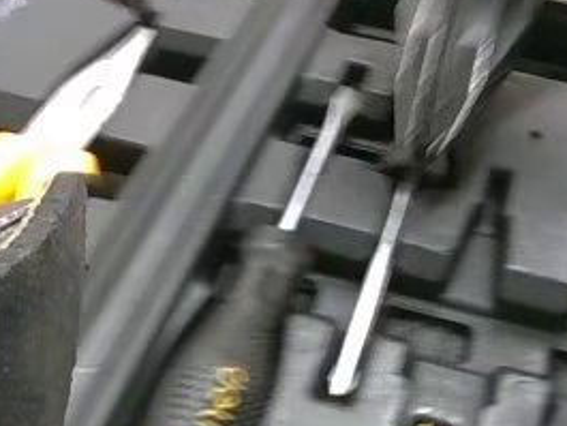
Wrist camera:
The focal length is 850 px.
<question>How much farther from the camera is the point at (182, 22) than the point at (557, 176), in meters?</question>
<answer>0.042 m</answer>
<question>Hey, which is nearer the camera, the black-handled screwdriver at (215, 394) or the point at (227, 204)?</question>
<answer>The black-handled screwdriver at (215, 394)</answer>
<question>Please determine whether the point at (527, 409) is closer to the camera than the point at (292, 219). True or false?</question>
<answer>True</answer>
<question>What distance separates the point at (443, 206) from the camera, in meters?</question>
<answer>0.231 m</answer>
<question>What's the depth to the point at (125, 75), in meters?</question>
<answer>0.264 m</answer>
